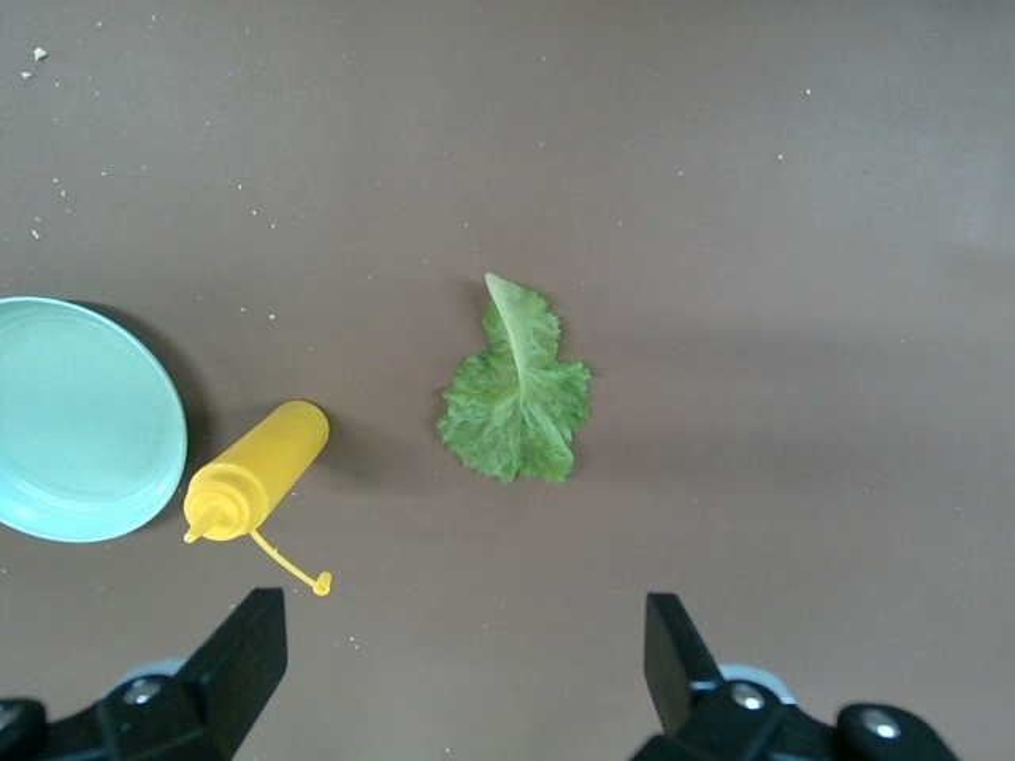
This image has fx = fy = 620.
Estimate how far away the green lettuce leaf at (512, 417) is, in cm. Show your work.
Real size ≈ 14.1 cm
Endpoints: (491, 477), (550, 313)
Apparent size = sqrt((550 - 491)^2 + (477 - 313)^2) = 174 px
Depth = focal length * real size / apparent size = 620 * 14.1 / 174 = 50.2 cm
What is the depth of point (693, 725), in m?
0.098
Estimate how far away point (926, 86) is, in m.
0.430
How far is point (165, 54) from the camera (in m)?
0.418
